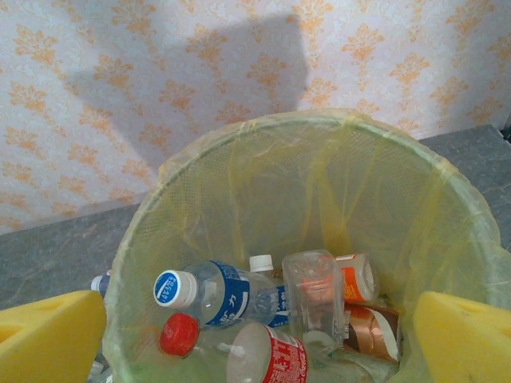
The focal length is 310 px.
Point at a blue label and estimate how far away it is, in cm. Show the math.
Location: (235, 303)
Edges: (226, 324), (231, 265)
Size in pixels = sqrt((231 - 226)**2 + (324 - 265)**2) = 59 px
Real size ~ 5.5 cm
Depth = focal length * real size / size in pixels = 310 * 5.5 / 59 = 28.9 cm
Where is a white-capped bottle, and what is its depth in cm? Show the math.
Location: (213, 291)
Edges: (215, 260), (215, 326)
Size in pixels = 326 - 260 = 66 px
Real size ~ 6.0 cm
Depth = focal length * real size / size in pixels = 310 * 6.0 / 66 = 28.2 cm
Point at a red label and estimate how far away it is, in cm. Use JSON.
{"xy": [288, 366], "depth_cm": 27.3}
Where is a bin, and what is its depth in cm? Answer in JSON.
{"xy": [279, 185], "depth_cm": 34.5}
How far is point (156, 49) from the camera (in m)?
0.426
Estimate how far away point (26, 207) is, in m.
0.661
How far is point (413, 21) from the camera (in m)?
0.421
